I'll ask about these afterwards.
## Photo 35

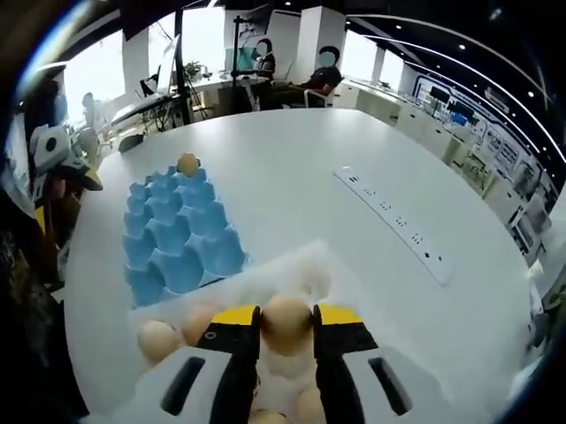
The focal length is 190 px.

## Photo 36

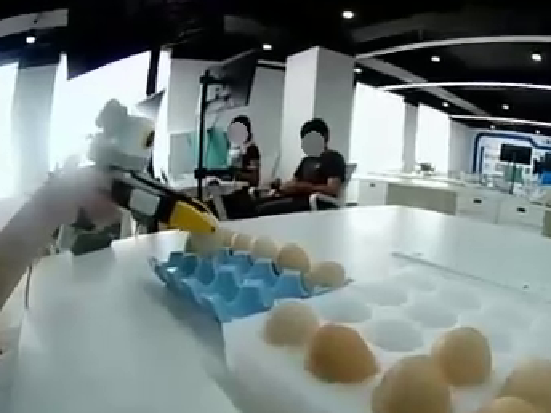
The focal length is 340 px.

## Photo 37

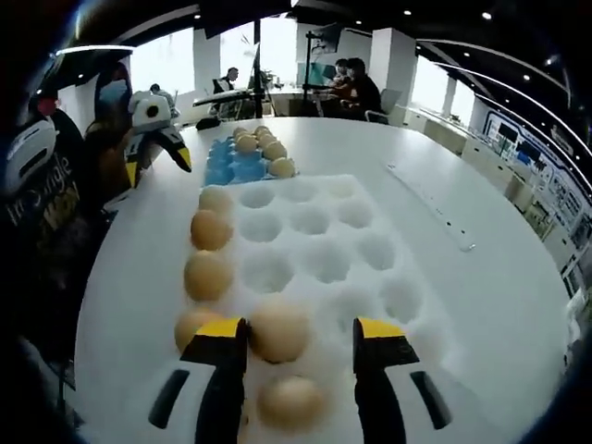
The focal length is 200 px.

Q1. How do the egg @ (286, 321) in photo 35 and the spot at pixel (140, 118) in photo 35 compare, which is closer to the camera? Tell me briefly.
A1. The egg @ (286, 321) in photo 35, I think.

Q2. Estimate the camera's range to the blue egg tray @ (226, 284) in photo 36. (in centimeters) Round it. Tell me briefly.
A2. 34 cm.

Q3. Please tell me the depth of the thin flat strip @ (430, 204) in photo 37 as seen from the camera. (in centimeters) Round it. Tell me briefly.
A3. Depth: 31 cm.

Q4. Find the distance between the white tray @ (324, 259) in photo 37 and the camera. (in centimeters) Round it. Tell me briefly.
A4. 17 cm from the camera.

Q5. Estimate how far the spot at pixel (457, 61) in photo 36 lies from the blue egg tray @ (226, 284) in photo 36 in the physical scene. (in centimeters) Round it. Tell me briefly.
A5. Roughly 554 cm in a straight line.

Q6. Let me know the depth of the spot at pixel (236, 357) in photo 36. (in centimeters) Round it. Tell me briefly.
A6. About 22 cm from the camera.

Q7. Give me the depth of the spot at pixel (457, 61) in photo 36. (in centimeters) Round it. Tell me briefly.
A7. The spot at pixel (457, 61) in photo 36 sits about 448 cm away.

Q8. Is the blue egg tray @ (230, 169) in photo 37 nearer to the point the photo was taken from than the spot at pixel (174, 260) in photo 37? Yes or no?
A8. No

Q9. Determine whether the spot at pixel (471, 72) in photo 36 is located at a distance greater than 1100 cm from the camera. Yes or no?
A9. No

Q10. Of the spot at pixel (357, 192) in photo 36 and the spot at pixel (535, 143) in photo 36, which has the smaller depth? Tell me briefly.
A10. That would be the spot at pixel (357, 192) in photo 36.

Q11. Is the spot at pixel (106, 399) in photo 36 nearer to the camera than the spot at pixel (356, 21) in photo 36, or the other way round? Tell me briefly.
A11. The spot at pixel (106, 399) in photo 36, it seems.

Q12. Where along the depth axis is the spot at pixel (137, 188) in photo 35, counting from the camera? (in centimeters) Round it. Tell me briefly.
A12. That's 25 cm.

